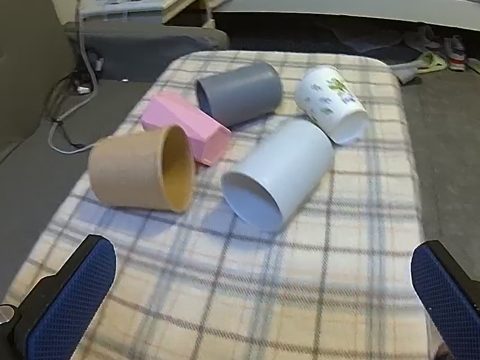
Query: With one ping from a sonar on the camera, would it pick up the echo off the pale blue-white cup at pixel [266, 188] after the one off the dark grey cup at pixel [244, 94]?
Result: No
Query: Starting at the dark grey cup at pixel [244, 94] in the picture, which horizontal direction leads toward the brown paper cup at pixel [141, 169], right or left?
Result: Left
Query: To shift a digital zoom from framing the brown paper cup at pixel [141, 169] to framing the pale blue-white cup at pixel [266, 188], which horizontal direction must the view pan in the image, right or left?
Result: Right
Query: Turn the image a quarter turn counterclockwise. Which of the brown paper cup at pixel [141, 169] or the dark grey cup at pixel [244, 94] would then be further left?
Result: The dark grey cup
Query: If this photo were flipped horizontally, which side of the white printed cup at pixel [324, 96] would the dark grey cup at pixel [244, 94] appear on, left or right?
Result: Right
